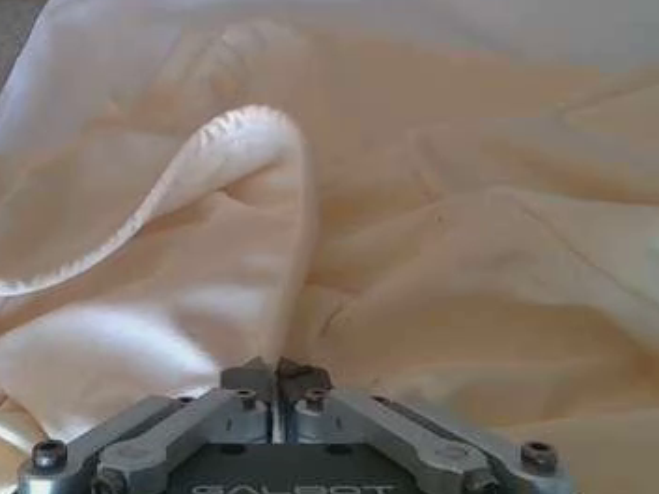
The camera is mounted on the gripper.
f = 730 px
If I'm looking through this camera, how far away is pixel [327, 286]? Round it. 11in
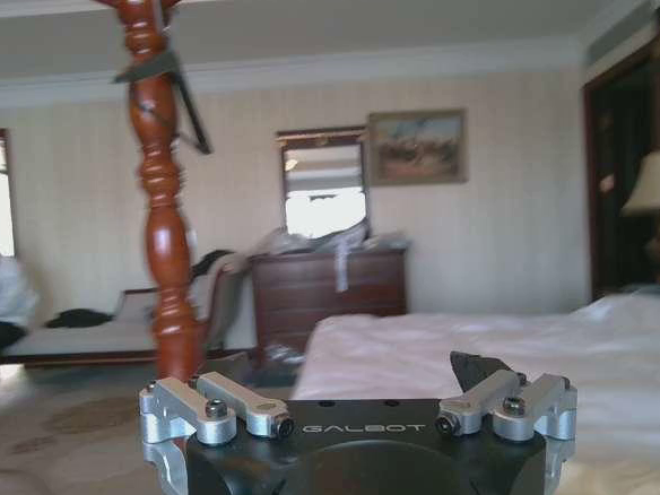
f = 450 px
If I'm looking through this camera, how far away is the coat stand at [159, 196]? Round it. 29in
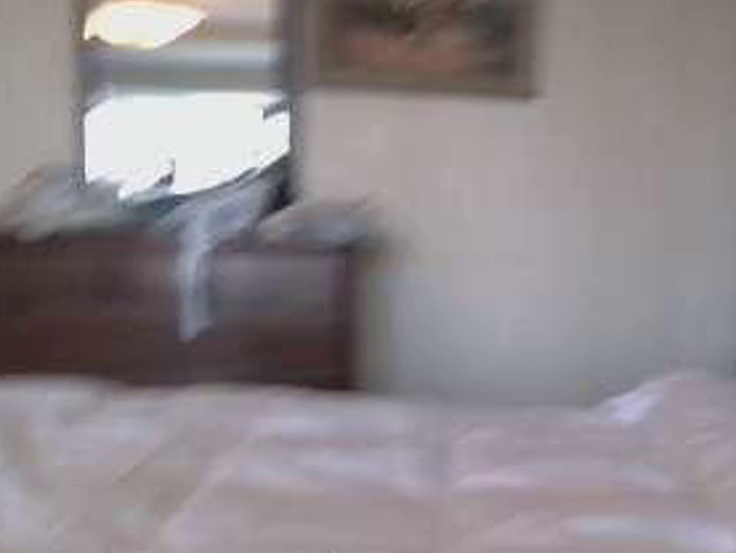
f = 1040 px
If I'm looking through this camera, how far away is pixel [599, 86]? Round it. 145in
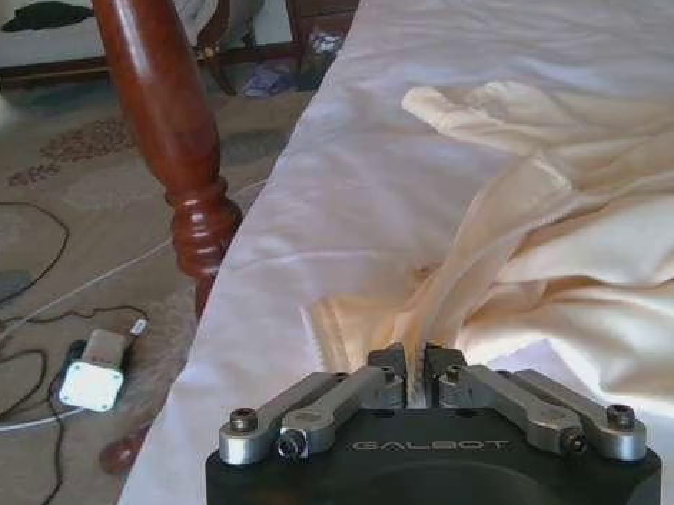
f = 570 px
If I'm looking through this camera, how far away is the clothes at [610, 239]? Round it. 10in
